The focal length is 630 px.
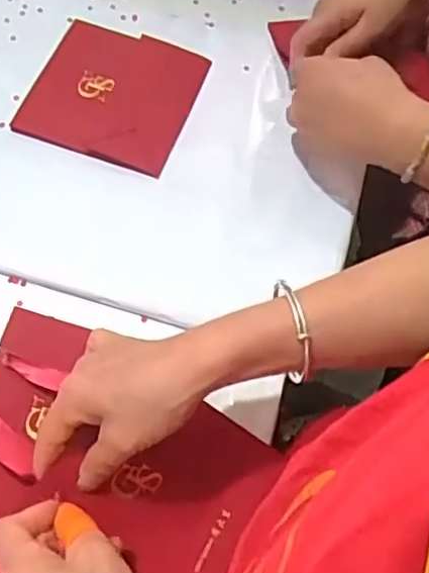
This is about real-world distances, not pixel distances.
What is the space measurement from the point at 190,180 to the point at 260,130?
8.4 cm

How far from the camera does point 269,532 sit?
0.37 metres

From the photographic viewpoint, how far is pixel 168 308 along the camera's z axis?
48.4 cm

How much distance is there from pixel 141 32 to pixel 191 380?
0.38m

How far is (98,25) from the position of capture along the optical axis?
0.59 meters

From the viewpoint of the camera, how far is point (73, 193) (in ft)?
1.67

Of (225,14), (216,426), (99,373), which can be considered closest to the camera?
(99,373)

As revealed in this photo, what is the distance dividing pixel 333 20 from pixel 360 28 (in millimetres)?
24

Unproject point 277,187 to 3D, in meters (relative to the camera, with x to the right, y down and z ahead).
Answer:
(0.053, -0.085, 0.539)

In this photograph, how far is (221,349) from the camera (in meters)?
0.34

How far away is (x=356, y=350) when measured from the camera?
354 mm

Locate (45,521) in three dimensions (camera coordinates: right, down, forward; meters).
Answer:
(-0.096, 0.134, 0.363)

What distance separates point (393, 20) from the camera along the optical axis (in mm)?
529

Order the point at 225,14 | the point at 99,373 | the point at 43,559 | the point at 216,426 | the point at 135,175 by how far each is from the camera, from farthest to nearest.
the point at 225,14
the point at 135,175
the point at 216,426
the point at 99,373
the point at 43,559

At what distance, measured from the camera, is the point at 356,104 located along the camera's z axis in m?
0.46

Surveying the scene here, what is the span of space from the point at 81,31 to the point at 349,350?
417mm

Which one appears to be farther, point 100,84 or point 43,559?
point 100,84

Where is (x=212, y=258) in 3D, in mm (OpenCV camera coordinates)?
(-2, -23, 501)

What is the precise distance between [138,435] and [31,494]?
3.92 inches

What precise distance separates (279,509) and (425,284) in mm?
152

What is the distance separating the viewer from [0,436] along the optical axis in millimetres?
393

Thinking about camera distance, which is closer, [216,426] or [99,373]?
[99,373]

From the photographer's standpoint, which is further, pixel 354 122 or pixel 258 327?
pixel 354 122
